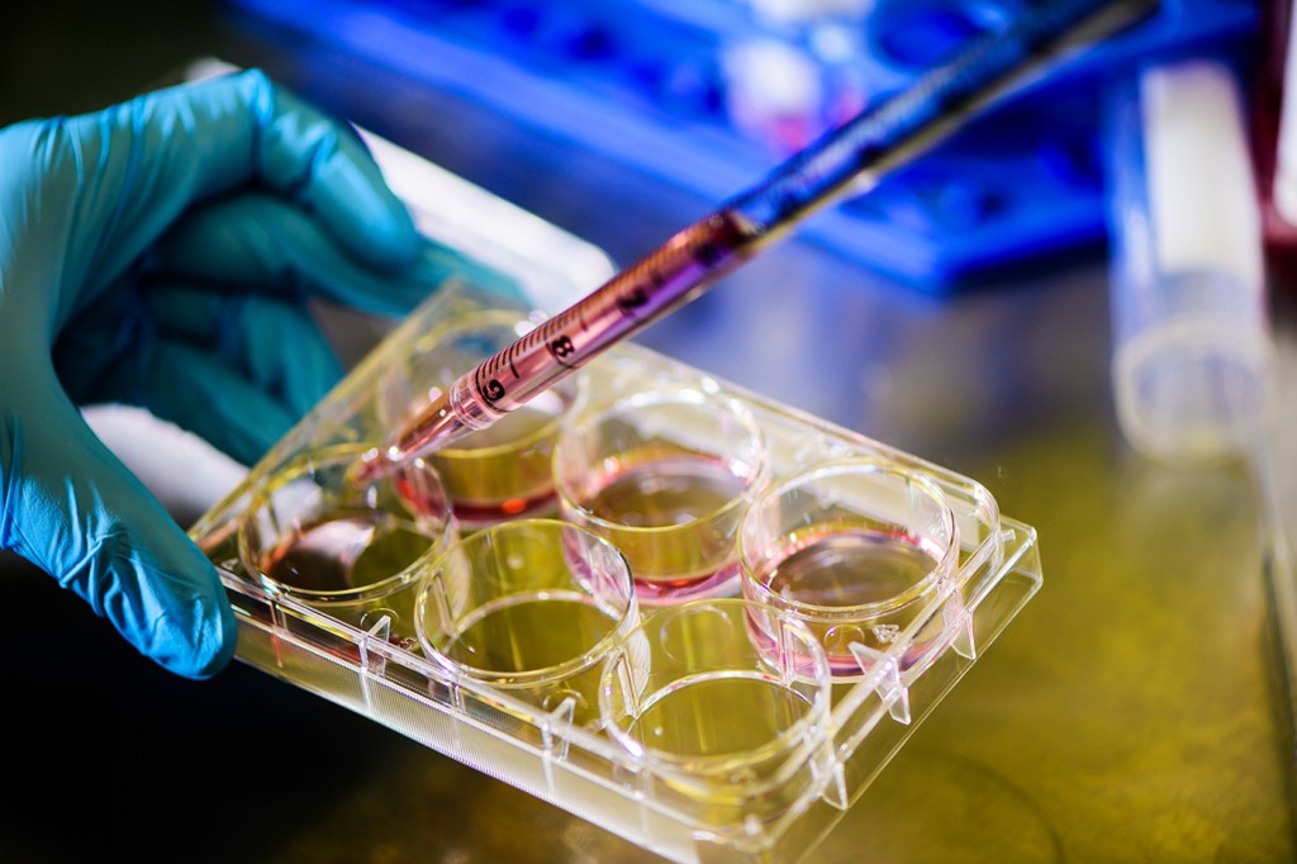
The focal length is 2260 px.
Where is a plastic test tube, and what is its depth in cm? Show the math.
Location: (1188, 266)
Opposite edges: (1177, 63), (1196, 461)
Size in the image = sqrt((1196 - 1177)^2 + (461 - 63)^2) = 398 px
Physical size ≈ 8.5 cm
Distance from the camera = focal length * physical size / size in the image = 2260 * 8.5 / 398 = 48.3 cm
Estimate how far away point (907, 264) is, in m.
0.511
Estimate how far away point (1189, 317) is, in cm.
47.3
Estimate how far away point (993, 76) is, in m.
0.343
